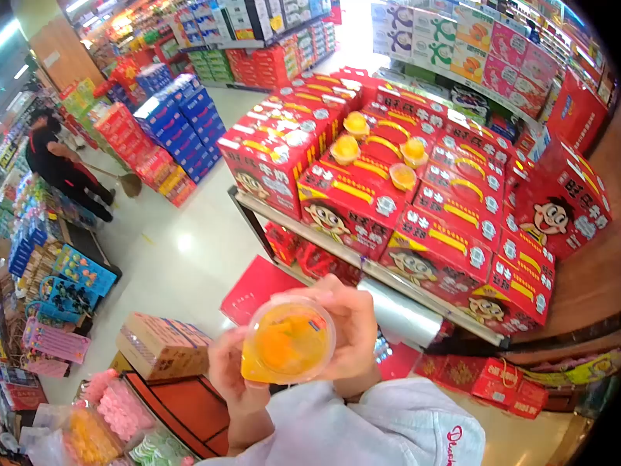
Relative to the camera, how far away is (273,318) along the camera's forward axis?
170mm

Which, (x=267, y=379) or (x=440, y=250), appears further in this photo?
(x=440, y=250)

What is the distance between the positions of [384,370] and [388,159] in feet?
4.08

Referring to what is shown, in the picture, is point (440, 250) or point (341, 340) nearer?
point (341, 340)

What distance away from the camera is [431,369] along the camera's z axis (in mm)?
1055

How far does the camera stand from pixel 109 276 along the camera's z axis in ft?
4.61

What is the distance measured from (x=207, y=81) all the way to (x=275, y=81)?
1226 millimetres

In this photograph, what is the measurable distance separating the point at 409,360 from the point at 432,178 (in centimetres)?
122.0

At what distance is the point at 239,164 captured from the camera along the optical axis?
68.3 cm

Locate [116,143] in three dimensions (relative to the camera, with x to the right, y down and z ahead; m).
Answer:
(-1.448, -0.695, 1.271)

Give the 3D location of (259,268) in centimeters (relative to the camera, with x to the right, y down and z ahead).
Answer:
(-32.8, 22.9, 150.1)

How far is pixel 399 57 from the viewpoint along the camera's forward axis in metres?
1.39

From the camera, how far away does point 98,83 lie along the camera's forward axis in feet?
4.75

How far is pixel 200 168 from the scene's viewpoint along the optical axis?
191.1 cm

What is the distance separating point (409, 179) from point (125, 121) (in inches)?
75.48

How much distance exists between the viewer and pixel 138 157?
1.51 metres

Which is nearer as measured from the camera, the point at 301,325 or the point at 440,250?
the point at 301,325

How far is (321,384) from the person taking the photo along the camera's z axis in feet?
1.35

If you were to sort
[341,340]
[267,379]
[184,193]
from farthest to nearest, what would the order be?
[184,193], [341,340], [267,379]

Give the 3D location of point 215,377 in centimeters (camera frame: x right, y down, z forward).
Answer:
(-8.1, 13.2, 17.4)

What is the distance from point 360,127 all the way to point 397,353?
1.25 m

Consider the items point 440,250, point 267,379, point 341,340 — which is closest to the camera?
point 267,379

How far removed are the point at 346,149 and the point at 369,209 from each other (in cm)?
16.1
